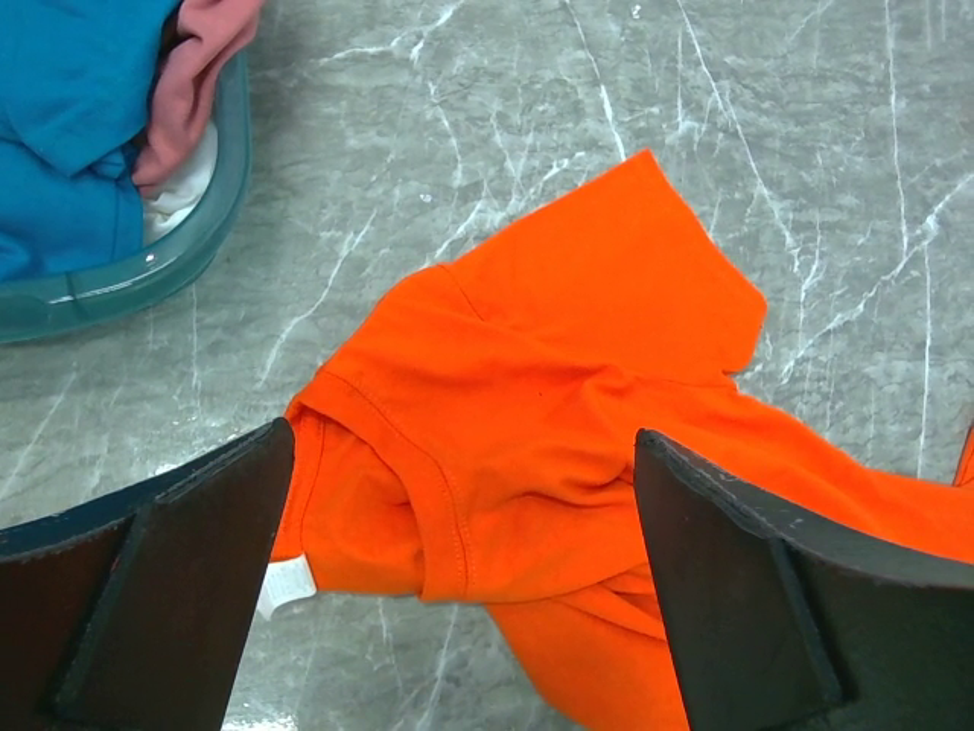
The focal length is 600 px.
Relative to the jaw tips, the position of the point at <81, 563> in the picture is lower.
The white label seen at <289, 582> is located 0.186 metres from the end effector's fingertips.
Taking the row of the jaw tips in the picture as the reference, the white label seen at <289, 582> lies below it.
